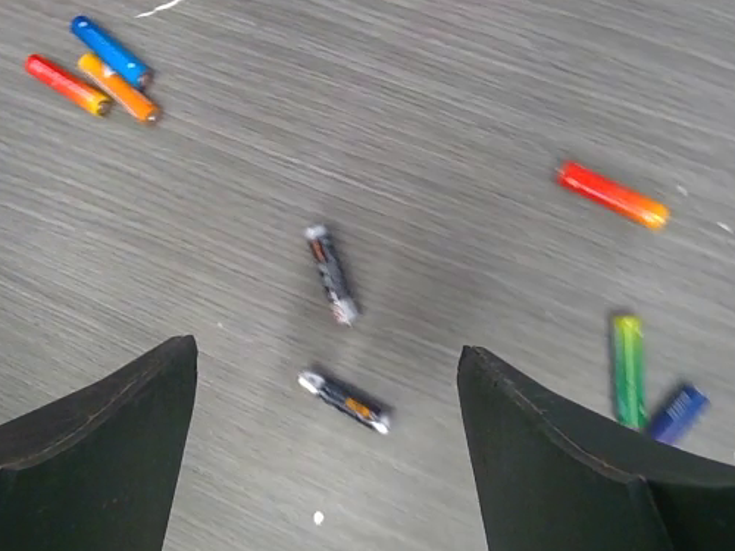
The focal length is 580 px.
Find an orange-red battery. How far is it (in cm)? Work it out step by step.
Position in the image: (616, 197)
Edges: (561, 170), (667, 221)
Size in pixels = √((667 - 561)² + (221 - 170)²) = 118 px
Real size ≈ 4.4 cm
Depth = focal length · real size / size in pixels = 580 · 4.4 / 118 = 21.6 cm
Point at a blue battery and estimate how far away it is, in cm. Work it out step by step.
Position in the image: (109, 50)
Edges: (73, 18), (147, 83)
Size in pixels = √((147 - 73)² + (83 - 18)²) = 98 px
Real size ≈ 4.4 cm
Depth = focal length · real size / size in pixels = 580 · 4.4 / 98 = 26.0 cm
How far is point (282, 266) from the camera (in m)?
0.25
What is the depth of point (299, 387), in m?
0.25
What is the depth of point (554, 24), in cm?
23.1
